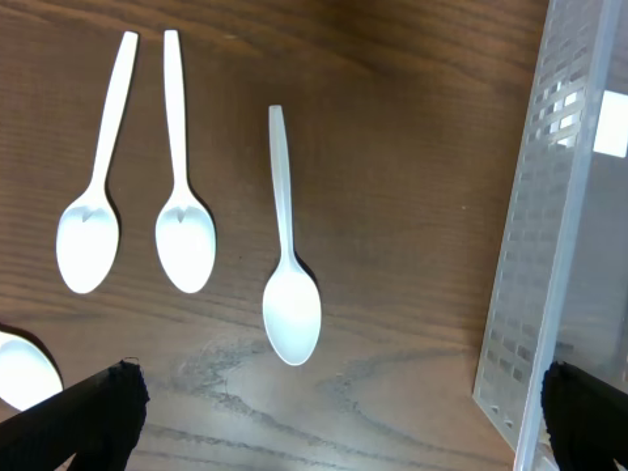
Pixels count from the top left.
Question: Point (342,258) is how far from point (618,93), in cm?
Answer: 23.3 centimeters

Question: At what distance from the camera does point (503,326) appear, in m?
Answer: 0.263 meters

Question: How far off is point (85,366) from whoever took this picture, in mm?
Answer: 282 millimeters

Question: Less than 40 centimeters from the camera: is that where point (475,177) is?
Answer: yes

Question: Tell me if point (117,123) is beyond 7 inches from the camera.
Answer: yes

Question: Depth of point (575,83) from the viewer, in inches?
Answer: 8.9 inches

